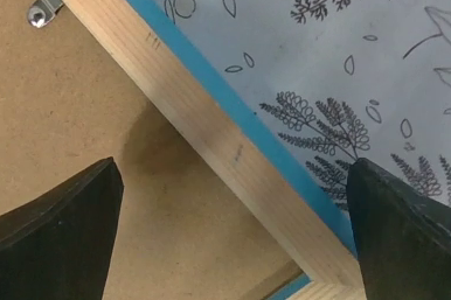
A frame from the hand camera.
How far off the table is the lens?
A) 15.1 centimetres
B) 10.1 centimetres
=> A) 15.1 centimetres
